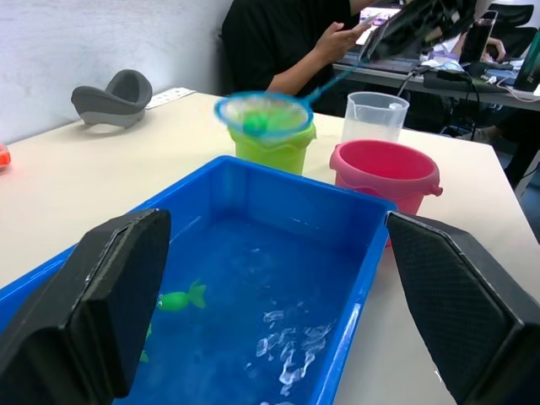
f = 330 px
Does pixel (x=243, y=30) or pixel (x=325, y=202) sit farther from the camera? When pixel (x=243, y=30) and pixel (x=325, y=202) are compared by camera distance, the farther is pixel (x=243, y=30).
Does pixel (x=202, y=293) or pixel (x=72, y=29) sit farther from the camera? When pixel (x=202, y=293) and pixel (x=72, y=29) are compared by camera distance, the farther is pixel (x=72, y=29).
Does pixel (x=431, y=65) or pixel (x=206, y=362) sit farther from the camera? When pixel (x=431, y=65) and pixel (x=206, y=362) are compared by camera distance, the farther is pixel (x=431, y=65).
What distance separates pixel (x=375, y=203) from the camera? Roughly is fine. Pixel (x=375, y=203) has a depth from the camera of 31 centimetres.
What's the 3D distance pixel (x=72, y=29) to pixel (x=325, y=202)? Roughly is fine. The direct distance between pixel (x=72, y=29) and pixel (x=325, y=202) works out to 66 centimetres.
